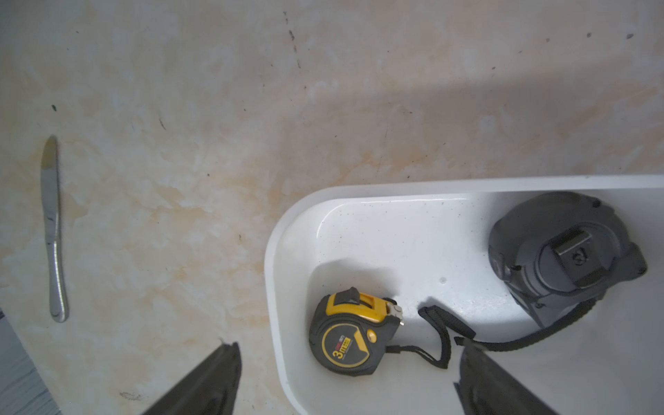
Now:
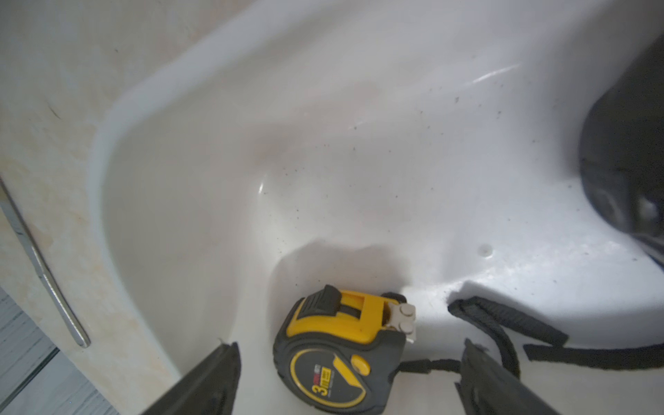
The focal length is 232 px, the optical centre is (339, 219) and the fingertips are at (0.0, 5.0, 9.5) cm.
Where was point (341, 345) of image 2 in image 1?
[362, 322]
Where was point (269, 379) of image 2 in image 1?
[302, 346]
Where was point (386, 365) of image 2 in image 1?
[386, 338]
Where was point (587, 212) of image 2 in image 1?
[489, 268]
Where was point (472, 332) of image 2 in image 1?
[429, 328]
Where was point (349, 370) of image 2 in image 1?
[363, 340]
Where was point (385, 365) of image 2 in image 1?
[385, 337]
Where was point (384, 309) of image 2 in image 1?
[386, 305]
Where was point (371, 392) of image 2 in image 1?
[372, 356]
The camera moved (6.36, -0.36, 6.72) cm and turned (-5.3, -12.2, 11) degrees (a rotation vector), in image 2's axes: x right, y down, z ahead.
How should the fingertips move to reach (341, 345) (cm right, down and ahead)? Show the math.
Same point in image 1: (362, 322)
Lens distortion: small
With the camera's turn undone = (362, 322) rotated by (5.3, 12.2, -11) degrees = (430, 291)
Disparity in x = 430 - 341 = 89 px
Pixels from centre = 430 - 339 = 91 px
Depth = (focal length * move right - pixels from centre * move ahead) / disparity = (232 * 6.36 - 91 * 6.72) / 89 = (1475.52 - 611.52) / 89 = 864 / 89 = 9.7 cm
Right of the camera ≈ 0.1 cm
Down from the camera ≈ 4.9 cm
Offset = (right, down, depth) - fingertips = (0.1, 4.9, 9.7) - (0.0, 5.0, 9.5) = (0.1, -0.1, 0.2) cm
Would closing now pinch that exact spot? yes
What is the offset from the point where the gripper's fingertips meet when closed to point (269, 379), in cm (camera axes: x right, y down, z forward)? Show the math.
Same point in image 1: (302, 346)
Lens distortion: small
With the camera's turn undone = (302, 346) rotated by (5.3, 12.2, -11) degrees = (374, 319)
Disparity in x = 374 - 269 = 105 px
Pixels from centre = 374 - 339 = 35 px
Depth = (focal length * move right - pixels from centre * move ahead) / disparity = (232 * 6.36 - 35 * 6.72) / 105 = (1475.52 - 235.2) / 105 = 1240.32 / 105 = 11.8 cm
Right of the camera ≈ -3.6 cm
Down from the camera ≈ 7.6 cm
Offset = (right, down, depth) - fingertips = (-3.6, 7.6, 11.8) - (0.0, 5.0, 9.5) = (-3.6, 2.6, 2.3) cm
Would closing now pinch that exact spot? no
